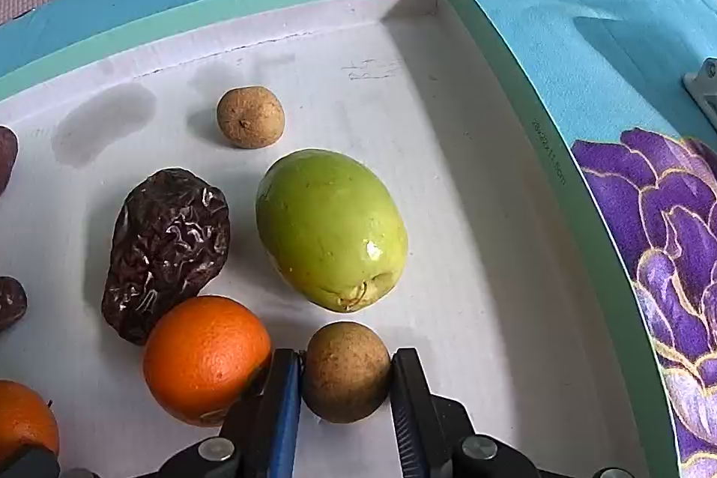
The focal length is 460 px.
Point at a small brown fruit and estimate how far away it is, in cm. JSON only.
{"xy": [344, 386], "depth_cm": 10.9}
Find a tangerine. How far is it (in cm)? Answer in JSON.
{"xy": [207, 350], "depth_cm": 10.6}
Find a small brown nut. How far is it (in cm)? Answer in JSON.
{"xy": [249, 116], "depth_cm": 15.9}
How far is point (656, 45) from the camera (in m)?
0.19
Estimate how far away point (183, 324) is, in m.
0.11
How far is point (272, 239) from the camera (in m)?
0.12
